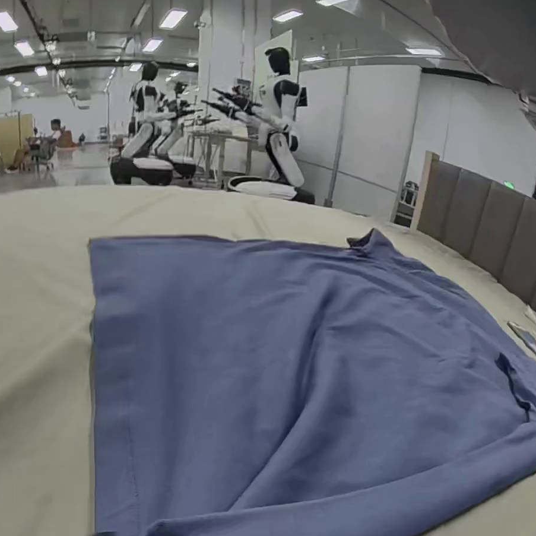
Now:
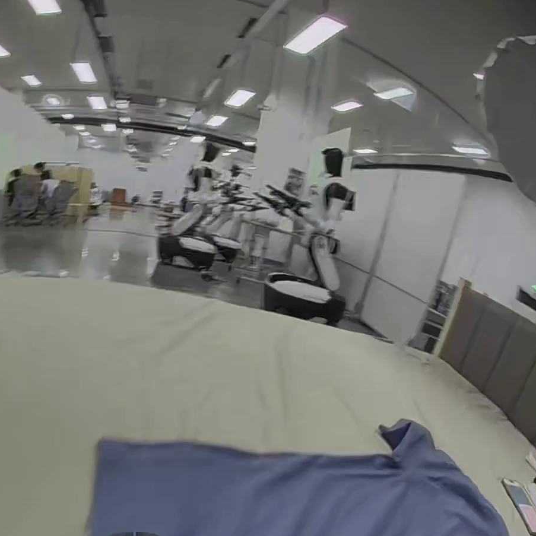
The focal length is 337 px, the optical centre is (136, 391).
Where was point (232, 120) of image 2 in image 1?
[169, 42]
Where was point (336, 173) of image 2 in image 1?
[283, 71]
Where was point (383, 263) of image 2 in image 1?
[346, 159]
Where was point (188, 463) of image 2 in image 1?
[166, 279]
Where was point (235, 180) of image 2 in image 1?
[181, 97]
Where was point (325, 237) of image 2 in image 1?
[282, 134]
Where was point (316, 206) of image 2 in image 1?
[268, 106]
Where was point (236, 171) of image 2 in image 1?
[181, 88]
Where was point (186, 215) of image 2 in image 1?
[135, 136]
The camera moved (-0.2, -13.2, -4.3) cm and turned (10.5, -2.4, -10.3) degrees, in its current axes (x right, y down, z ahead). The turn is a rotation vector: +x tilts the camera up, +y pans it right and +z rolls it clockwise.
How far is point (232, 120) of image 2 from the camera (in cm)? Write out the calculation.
Match in image 1: (169, 42)
Lens distortion: too large to triangulate
Depth ≈ 633.1 cm
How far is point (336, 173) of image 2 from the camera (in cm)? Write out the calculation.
Match in image 1: (283, 71)
Lens distortion: too large to triangulate
Depth ≈ 205.6 cm
